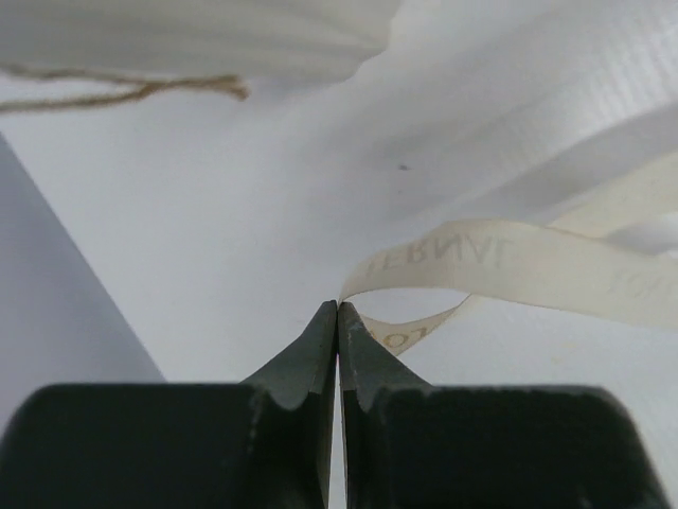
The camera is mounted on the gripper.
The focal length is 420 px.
1. How far into the scene is point column 629, row 329, counting from the camera?
Approximately 20.4cm.
2. Which is more close to camera, point column 28, row 86 or point column 21, row 349?
Point column 28, row 86.
3. Need depth of point column 393, row 322 from the camera.
Approximately 25.8cm.
4. So how far away from us is point column 22, row 127 in this picture?
Approximately 34.0cm.
